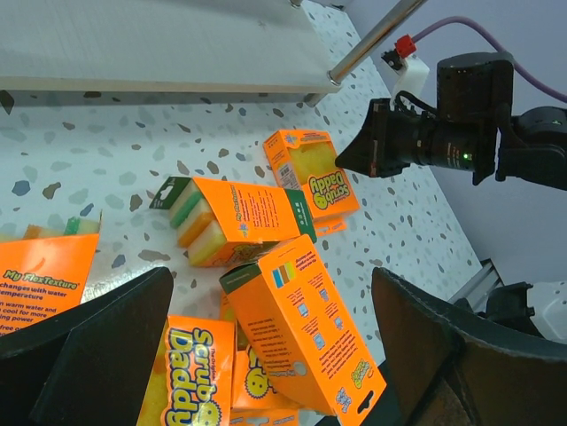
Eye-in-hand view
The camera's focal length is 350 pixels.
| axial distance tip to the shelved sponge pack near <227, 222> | 132 millimeters |
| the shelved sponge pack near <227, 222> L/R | left |
